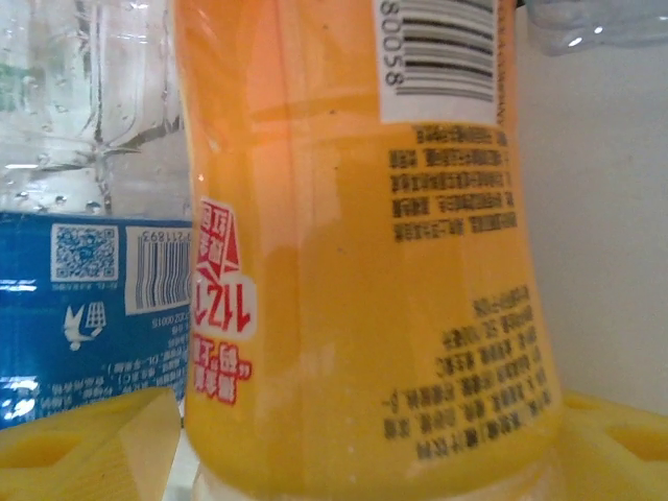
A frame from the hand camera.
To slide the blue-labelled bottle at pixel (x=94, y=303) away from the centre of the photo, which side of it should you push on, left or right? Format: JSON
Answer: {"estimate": "right"}
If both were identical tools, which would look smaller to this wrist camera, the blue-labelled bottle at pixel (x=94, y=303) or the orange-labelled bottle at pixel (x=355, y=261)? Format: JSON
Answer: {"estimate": "the blue-labelled bottle"}
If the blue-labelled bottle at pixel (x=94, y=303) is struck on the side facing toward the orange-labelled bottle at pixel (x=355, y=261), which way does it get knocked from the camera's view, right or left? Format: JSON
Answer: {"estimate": "left"}
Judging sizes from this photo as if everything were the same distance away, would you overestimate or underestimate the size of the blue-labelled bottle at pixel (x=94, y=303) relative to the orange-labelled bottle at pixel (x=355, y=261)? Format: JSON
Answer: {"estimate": "underestimate"}
